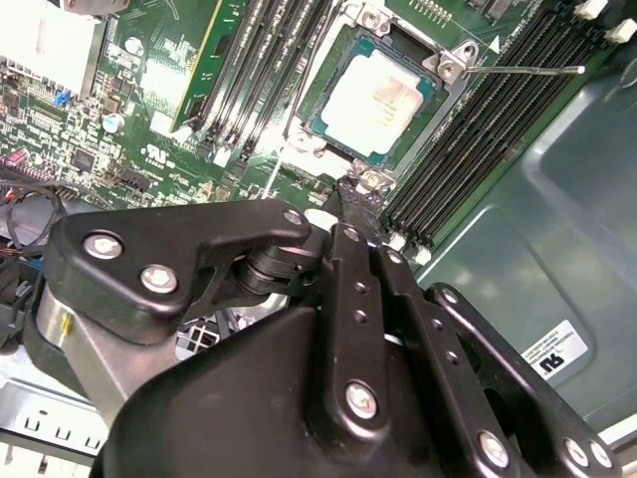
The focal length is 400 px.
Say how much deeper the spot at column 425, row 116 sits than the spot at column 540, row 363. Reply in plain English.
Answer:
Estimated 5.5 cm.
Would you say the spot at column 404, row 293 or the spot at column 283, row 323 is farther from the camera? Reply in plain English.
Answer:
The more distant is the spot at column 404, row 293.
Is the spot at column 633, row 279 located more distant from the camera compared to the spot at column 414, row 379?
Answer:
Yes.
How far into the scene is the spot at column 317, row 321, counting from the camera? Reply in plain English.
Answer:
8.6 cm from the camera.
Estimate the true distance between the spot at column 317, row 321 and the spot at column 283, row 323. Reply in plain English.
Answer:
Looks like 0.8 cm.
